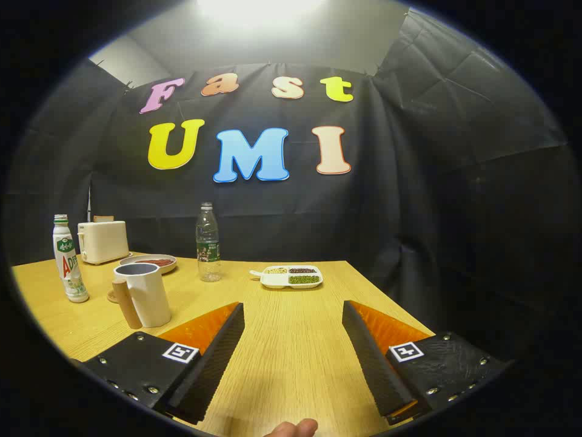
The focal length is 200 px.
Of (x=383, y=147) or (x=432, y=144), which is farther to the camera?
(x=383, y=147)

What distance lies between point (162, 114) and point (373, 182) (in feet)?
4.040

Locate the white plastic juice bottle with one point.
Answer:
(68,261)

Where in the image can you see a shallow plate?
[156, 262]

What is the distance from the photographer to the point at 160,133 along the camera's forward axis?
806mm

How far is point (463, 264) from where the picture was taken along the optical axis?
0.489 meters

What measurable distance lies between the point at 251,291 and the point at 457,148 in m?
0.862

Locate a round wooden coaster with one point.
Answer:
(112, 297)

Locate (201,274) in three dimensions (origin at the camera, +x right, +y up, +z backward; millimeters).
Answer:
(-234, -165, -463)

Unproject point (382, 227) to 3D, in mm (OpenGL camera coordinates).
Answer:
(425, -44, -860)

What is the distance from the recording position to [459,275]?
1.622 feet

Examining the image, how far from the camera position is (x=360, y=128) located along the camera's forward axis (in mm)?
886

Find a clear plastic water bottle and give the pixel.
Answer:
(208,243)

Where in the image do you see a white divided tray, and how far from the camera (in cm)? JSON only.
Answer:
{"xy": [292, 277], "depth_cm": 45.2}

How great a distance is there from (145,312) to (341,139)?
3.366ft

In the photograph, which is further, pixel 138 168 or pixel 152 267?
pixel 138 168

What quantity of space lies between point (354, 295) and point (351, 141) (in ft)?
2.712

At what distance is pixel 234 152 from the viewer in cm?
86.6

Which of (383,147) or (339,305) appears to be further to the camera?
(383,147)

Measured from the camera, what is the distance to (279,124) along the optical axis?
0.887 m

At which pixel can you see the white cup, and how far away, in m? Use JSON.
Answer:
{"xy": [144, 294], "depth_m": 0.209}

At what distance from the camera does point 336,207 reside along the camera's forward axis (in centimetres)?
89.2

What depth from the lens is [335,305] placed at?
1.079 feet
